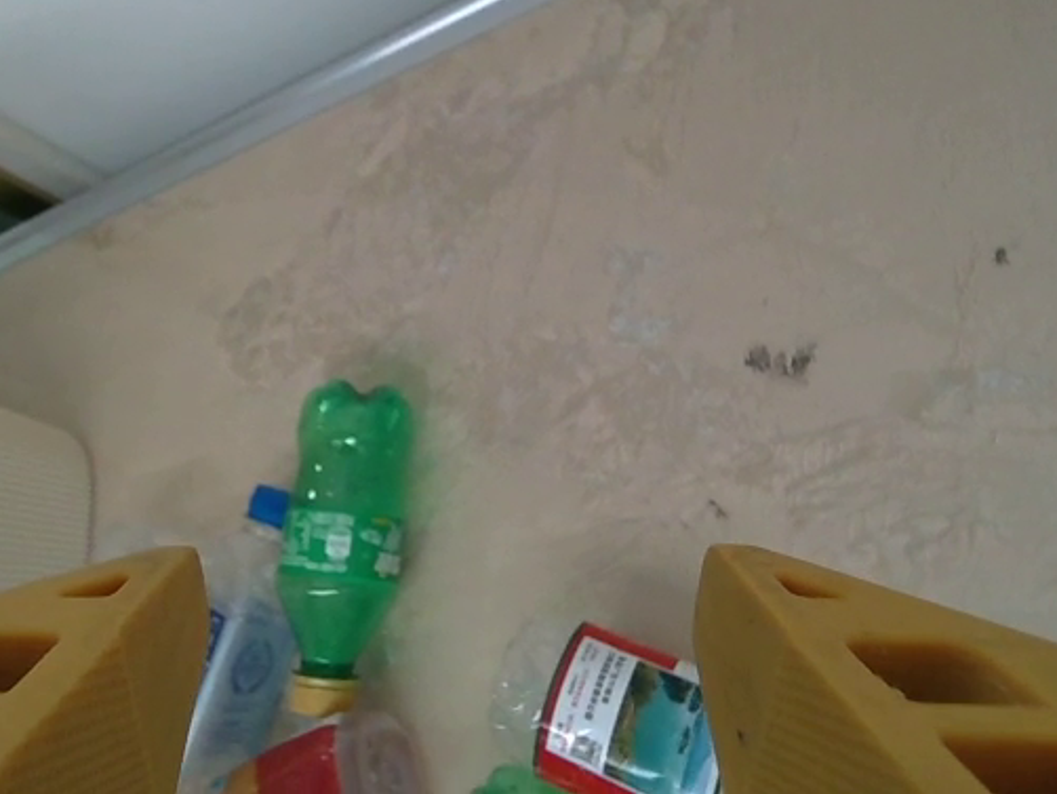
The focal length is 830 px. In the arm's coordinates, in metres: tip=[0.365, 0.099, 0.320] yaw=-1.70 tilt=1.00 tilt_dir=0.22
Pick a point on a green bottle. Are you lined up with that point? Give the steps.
Green bottle: at (346, 517)
Spot straight below the gripper: (813, 653)
Error right in the picture ≈ -0.195 m
Error up in the picture ≈ 0.061 m
Picture right, in the arm's axes = (cos(yaw), sin(yaw)) = (cos(-1.70), sin(-1.70)) = (-0.129, -0.992)
Picture up, in the arm's axes = (-sin(yaw), cos(yaw)) = (0.992, -0.129)
Move = error right * picture right + error up * picture up = -0.195 * (-0.129, -0.992) + 0.061 * (0.992, -0.129) = (0.086, 0.186) m
New position = tip + move = (0.365, 0.099) + (0.086, 0.186) = (0.451, 0.285) m
Distance to move = sqrt(0.086^2 + 0.186^2) = 0.205 m
Lined up (within 0.02 m)? 0.205 >= 0.02, so no
